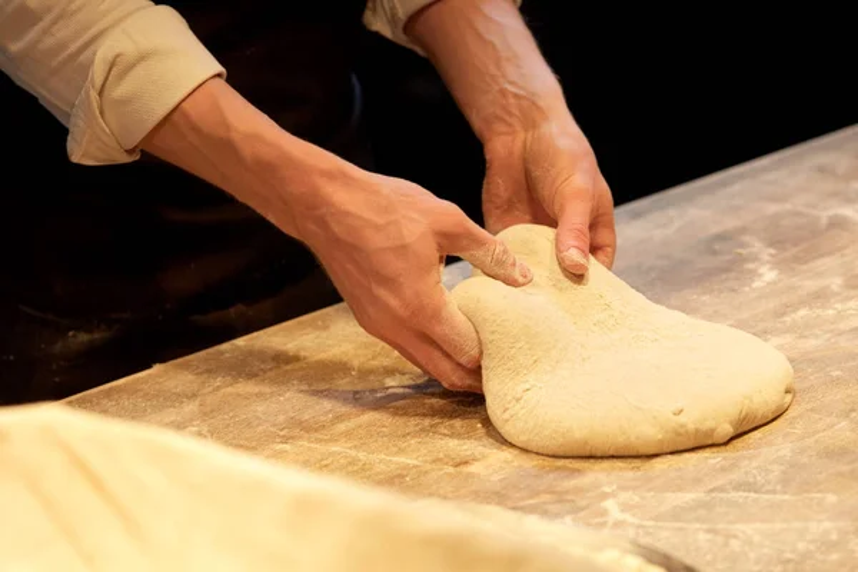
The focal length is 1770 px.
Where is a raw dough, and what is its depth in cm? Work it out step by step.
Pixel: (611, 362)
Opposite edges: (456, 302), (782, 411)
Span in the image = sqrt((782 - 456)**2 + (411 - 302)**2) = 344 px
Physical span ~ 24.0 cm
Depth = focal length * physical span / span in the image = 1770 * 24.0 / 344 = 123.5 cm
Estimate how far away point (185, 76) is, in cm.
133.9
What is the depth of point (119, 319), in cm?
163.2
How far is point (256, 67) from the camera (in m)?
1.611
